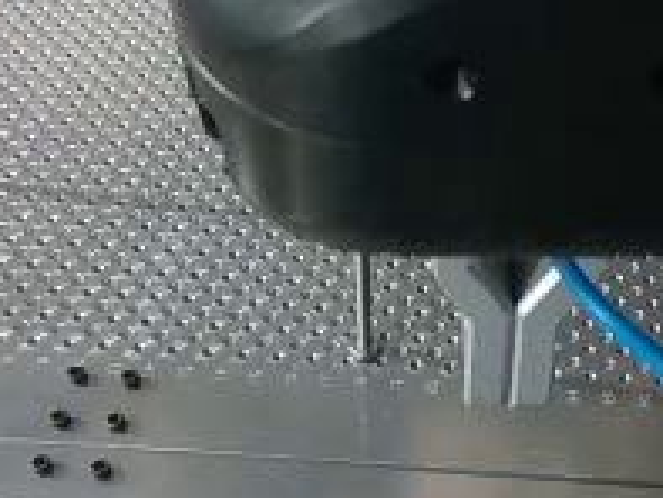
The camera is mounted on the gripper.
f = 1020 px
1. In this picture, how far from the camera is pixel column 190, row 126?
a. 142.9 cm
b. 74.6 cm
b. 74.6 cm
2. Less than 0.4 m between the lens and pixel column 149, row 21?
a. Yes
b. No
b. No
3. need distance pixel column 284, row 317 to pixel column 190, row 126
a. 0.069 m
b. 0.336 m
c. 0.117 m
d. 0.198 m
d. 0.198 m
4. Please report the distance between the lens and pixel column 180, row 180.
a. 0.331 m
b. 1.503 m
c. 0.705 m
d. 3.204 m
c. 0.705 m
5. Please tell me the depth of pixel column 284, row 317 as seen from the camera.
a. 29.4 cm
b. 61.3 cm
b. 61.3 cm
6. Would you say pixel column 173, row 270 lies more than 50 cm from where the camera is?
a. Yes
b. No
a. Yes
